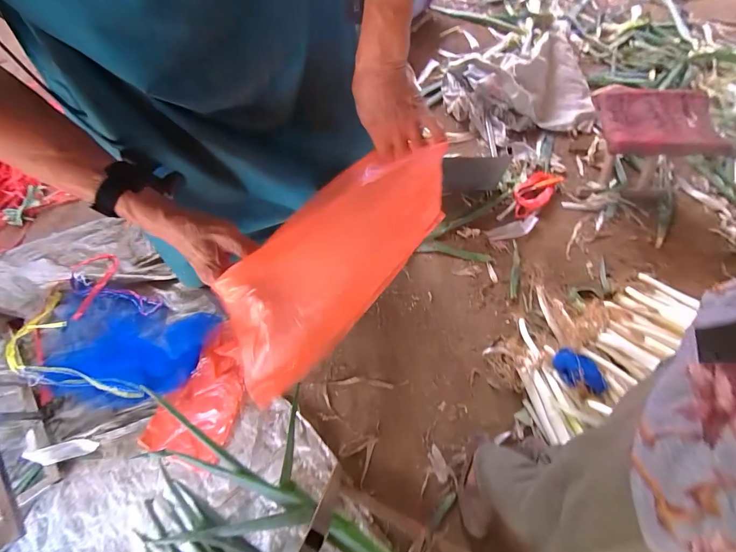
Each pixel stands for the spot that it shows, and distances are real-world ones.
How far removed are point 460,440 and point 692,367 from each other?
71.1 centimetres

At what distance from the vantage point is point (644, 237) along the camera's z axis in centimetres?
105.6

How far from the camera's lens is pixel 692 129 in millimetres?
946

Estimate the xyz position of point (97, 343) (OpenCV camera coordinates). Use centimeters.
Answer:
(-77.1, 19.3, 89.9)

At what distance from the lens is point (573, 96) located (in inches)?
51.58

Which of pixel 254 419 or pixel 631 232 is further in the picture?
pixel 631 232

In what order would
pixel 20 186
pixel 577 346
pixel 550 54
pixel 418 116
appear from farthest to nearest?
pixel 550 54
pixel 20 186
pixel 577 346
pixel 418 116

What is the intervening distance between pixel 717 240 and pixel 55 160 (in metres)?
1.689

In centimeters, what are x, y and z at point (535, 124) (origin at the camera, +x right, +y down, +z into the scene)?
(66.5, -60.3, 125.0)

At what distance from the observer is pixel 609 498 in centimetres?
35.0

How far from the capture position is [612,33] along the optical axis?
1.493m

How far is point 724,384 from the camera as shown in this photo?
23.8 cm

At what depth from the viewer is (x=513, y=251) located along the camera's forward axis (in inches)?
41.76

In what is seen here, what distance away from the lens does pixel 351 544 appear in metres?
0.609

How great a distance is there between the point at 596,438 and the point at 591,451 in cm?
1.7

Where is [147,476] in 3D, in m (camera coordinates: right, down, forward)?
(-0.586, 0.533, 0.836)

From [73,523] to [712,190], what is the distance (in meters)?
2.224

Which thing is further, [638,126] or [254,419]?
[638,126]

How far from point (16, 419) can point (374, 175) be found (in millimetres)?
1184

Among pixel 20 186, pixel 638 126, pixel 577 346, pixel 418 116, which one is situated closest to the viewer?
pixel 418 116

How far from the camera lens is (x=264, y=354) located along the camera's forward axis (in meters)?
0.361

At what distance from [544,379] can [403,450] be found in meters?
0.437
